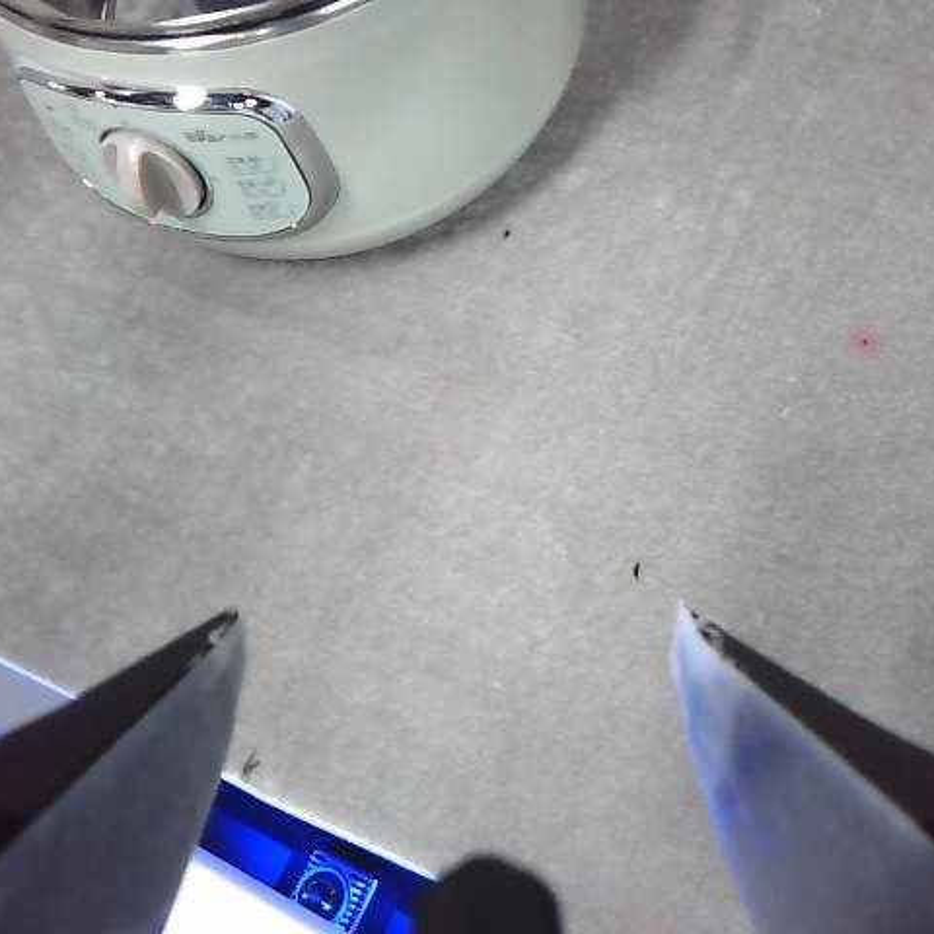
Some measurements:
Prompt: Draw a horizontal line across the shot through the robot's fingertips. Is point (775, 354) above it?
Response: Yes.

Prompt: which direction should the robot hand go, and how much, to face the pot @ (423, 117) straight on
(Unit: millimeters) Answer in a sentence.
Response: The lateral and vertical move bringing the gripper in line with the pot is 18 mm left and 74 mm up.

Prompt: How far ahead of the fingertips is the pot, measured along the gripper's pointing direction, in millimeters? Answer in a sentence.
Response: In the gripper's forward direction, the gap from the tips to the pot measures 234 mm.

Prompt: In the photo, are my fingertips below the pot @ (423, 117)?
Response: Yes.

